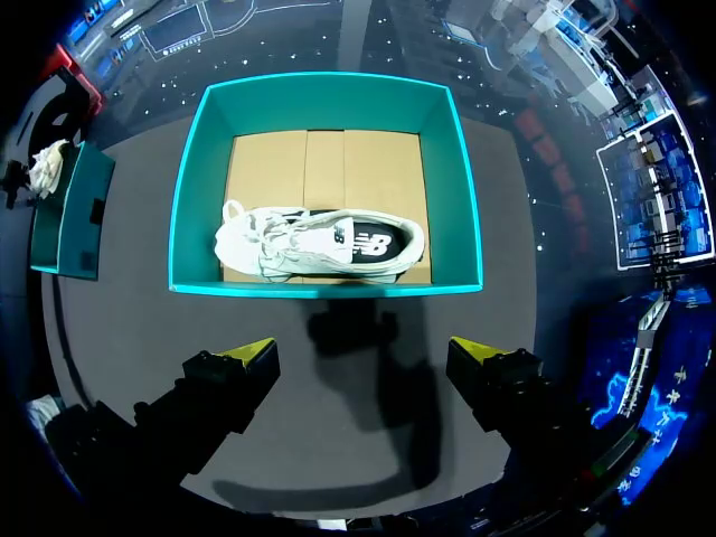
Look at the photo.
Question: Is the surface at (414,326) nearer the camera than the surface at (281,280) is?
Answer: No.

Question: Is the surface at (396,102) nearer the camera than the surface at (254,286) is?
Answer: No.

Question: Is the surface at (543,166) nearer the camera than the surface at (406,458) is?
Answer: No.

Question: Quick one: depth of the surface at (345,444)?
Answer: Around 0.340 m.

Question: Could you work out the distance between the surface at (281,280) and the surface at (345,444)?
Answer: Straight line: 0.327 m.

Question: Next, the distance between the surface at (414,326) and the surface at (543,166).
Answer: I get 0.553 m.

